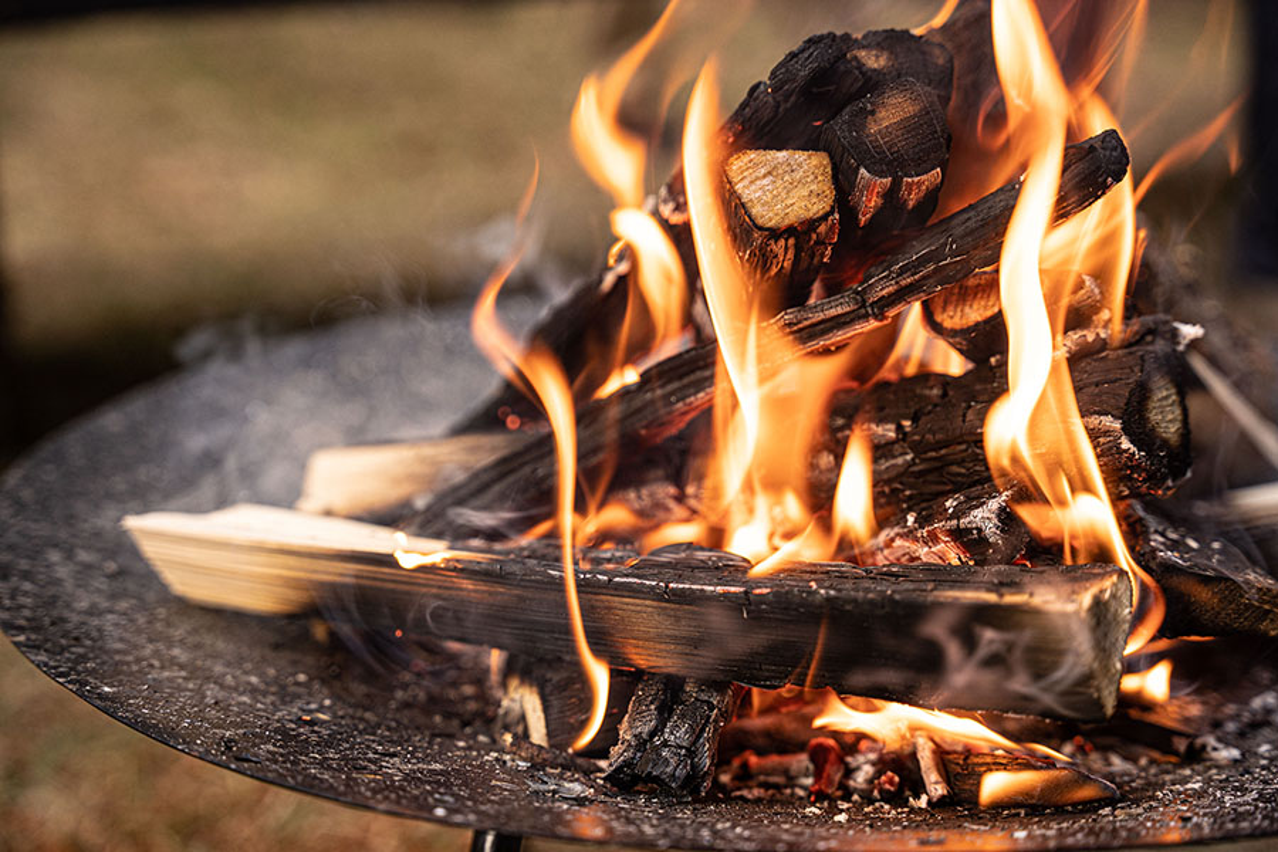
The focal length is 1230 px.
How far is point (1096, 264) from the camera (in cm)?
37.7
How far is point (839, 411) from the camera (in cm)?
39.8
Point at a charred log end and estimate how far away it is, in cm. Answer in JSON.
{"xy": [1021, 781], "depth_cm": 33.4}
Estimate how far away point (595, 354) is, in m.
0.44
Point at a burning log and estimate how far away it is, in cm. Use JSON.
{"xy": [686, 607], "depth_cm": 33.6}
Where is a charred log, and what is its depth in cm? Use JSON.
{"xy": [804, 330], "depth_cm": 36.9}
